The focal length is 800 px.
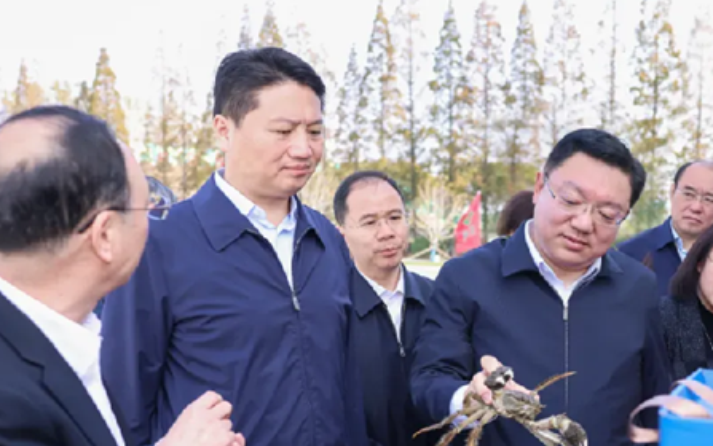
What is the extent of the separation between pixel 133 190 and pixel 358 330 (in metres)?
1.69

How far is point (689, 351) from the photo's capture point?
2.88 m

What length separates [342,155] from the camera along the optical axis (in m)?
35.3

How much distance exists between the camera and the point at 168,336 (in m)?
2.10

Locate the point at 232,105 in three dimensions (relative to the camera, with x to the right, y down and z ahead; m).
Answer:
(-0.36, -0.34, 2.34)

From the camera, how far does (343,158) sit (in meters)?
35.2

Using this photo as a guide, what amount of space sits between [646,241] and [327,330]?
8.66ft

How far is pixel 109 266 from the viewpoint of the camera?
1404mm

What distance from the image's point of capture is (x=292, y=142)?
229 cm

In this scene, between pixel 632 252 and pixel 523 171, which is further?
pixel 523 171

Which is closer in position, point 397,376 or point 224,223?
point 224,223

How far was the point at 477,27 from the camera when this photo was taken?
33.9 meters

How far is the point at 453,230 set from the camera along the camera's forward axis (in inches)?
1282

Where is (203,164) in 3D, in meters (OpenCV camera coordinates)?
(-6.86, -2.60, 36.29)

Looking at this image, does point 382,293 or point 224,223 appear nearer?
point 224,223

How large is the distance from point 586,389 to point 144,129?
37.5 m

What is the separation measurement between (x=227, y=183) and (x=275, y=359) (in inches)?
21.7

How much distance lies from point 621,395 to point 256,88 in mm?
1318

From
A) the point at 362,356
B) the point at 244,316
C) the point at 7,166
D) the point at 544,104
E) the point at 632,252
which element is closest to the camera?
the point at 7,166

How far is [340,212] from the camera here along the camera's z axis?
3.46 metres

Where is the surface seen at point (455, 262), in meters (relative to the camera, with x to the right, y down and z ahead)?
(0.29, 0.11, 2.33)

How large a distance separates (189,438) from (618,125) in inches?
1150

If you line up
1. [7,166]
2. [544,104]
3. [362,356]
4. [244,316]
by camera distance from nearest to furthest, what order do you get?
1. [7,166]
2. [244,316]
3. [362,356]
4. [544,104]
